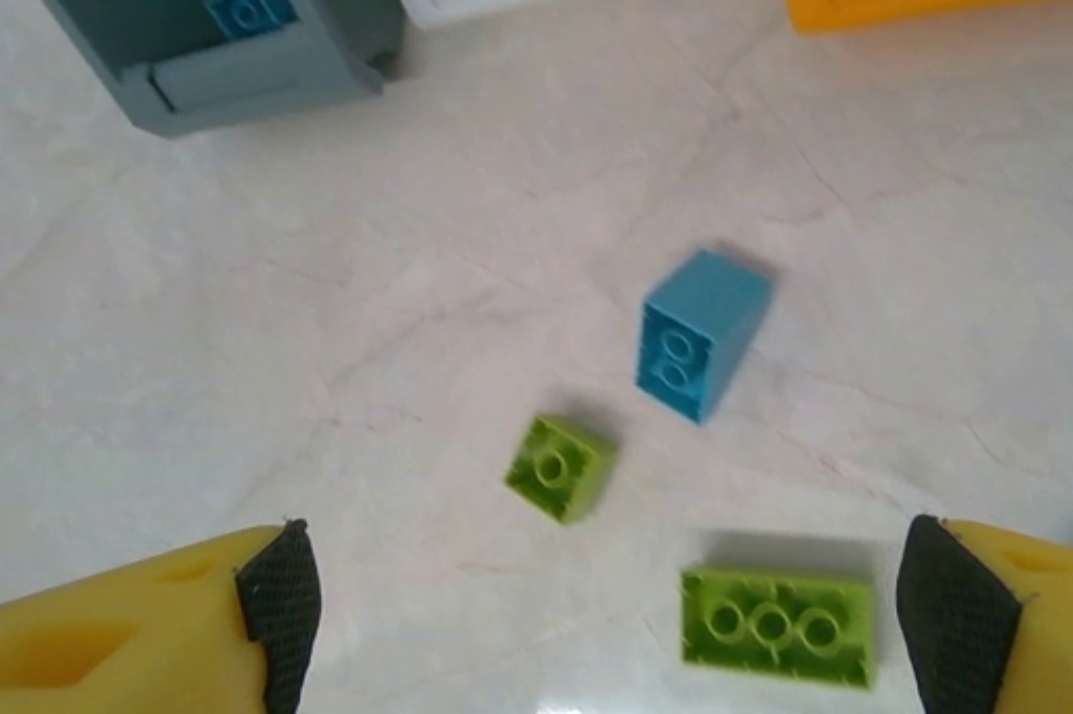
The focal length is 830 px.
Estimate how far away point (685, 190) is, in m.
0.338
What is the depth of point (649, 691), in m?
0.309
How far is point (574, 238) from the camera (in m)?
0.357
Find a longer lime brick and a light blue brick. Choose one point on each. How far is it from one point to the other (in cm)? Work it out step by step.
Longer lime brick: at (775, 622), depth: about 27.7 cm
Light blue brick: at (702, 334), depth: about 28.5 cm
Difference in the image plane: about 10.0 cm
Depth difference = 28.5 - 27.7 = 0.8 cm
Distance = sqrt(difference in the image plane^2 + depth difference^2) = sqrt(10.0^2 + 0.8^2) = 10.0 cm
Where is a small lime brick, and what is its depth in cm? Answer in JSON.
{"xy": [557, 469], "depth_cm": 32.4}
